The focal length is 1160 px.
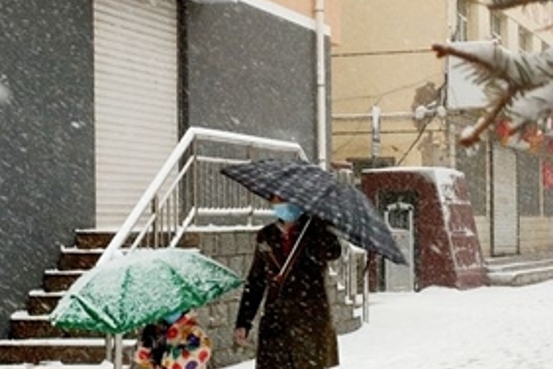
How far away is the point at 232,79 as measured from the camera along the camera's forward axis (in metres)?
15.0

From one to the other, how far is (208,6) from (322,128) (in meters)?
3.60

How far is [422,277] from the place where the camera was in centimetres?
2164

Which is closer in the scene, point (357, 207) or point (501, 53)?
point (501, 53)

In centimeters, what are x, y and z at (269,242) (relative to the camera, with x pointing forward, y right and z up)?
(622, -3, -31)

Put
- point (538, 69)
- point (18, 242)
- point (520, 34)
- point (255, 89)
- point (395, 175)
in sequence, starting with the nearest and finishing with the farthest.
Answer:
point (538, 69)
point (18, 242)
point (255, 89)
point (395, 175)
point (520, 34)

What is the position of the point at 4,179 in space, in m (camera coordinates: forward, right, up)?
(10.77, -2.44, 0.05)

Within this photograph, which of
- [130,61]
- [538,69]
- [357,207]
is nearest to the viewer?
[538,69]

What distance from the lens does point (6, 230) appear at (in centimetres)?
1078

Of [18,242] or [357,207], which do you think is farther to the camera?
[18,242]

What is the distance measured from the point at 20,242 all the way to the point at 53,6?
7.56ft

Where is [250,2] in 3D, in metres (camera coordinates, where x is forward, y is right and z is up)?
(15.21, -0.35, 2.37)

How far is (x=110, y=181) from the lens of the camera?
41.1 feet

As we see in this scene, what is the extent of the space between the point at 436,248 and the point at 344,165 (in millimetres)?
4505

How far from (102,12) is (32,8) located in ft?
4.46

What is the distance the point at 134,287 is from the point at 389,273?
16.0 metres

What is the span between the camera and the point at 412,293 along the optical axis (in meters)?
20.9

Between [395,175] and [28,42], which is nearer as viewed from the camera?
[28,42]

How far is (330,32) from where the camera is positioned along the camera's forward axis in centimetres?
1765

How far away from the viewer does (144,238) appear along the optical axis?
1065 centimetres

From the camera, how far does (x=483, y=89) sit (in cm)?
207

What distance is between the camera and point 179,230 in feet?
35.5

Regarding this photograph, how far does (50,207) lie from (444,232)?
11205 millimetres
